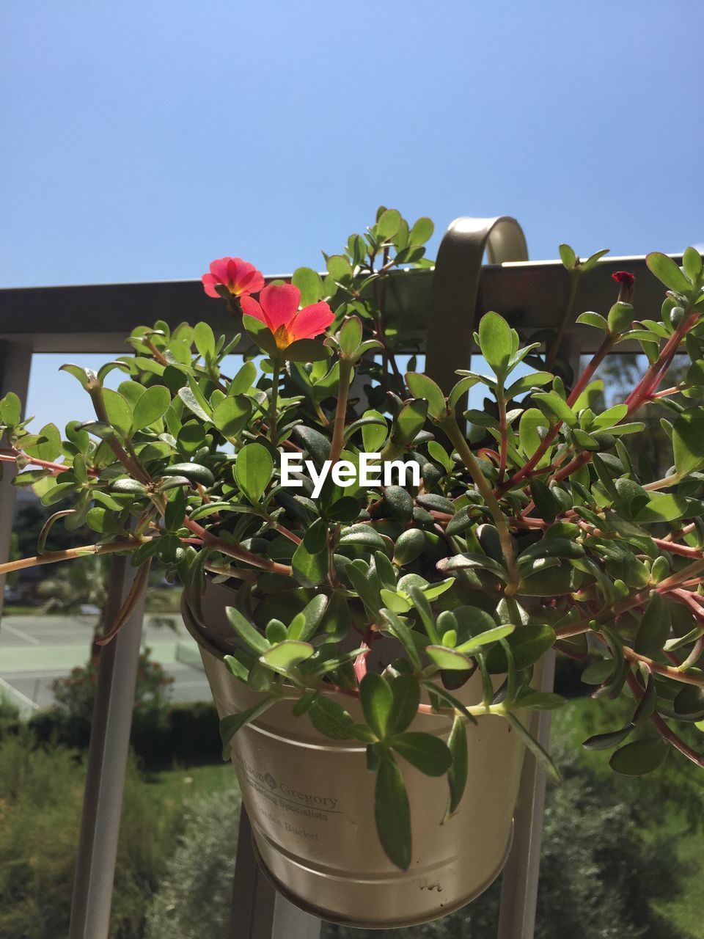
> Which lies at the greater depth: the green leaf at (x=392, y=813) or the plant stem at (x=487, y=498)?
the plant stem
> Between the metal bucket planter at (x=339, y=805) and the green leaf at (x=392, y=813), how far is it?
around 10cm
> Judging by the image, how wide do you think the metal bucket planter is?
around 18cm
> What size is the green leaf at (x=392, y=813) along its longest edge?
around 4cm
